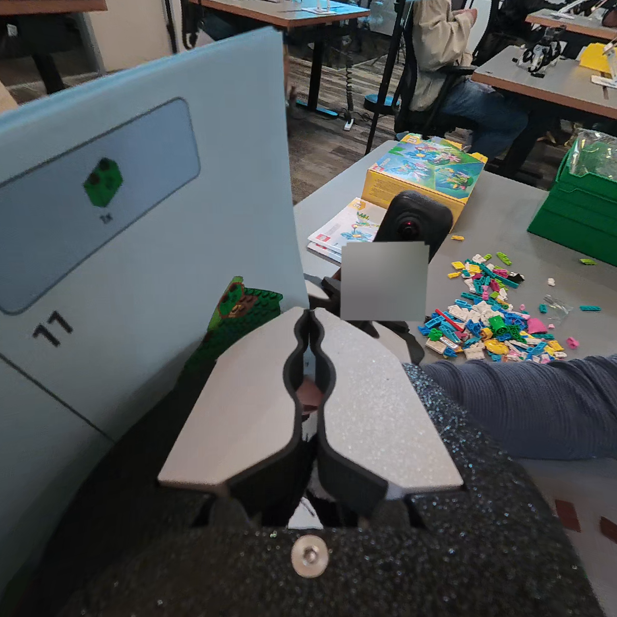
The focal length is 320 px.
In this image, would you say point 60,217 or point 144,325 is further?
point 144,325

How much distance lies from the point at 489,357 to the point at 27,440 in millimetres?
468

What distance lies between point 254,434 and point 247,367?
0.97 inches

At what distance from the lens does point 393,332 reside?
0.208 metres

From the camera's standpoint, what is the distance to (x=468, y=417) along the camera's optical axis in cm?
7.7

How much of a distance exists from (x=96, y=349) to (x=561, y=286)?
68.2cm

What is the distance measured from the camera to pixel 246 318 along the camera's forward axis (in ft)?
0.376

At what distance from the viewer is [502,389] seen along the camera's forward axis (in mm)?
304

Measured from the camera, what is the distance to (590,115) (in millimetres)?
1624

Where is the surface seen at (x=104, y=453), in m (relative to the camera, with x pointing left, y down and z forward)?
(0.053, 0.038, 0.079)

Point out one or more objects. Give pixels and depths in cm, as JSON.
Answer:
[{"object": "yellow set box", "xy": [424, 176], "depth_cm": 64.4}, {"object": "instruction booklet", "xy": [111, 241], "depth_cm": 6.8}]

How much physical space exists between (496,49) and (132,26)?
3.679 m

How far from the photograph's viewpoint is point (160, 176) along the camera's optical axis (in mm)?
72

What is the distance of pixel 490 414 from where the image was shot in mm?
298

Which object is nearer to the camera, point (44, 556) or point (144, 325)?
point (44, 556)

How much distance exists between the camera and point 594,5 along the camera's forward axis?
2.858m

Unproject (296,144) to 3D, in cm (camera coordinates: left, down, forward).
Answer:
(9.2, -126.9, 265.5)
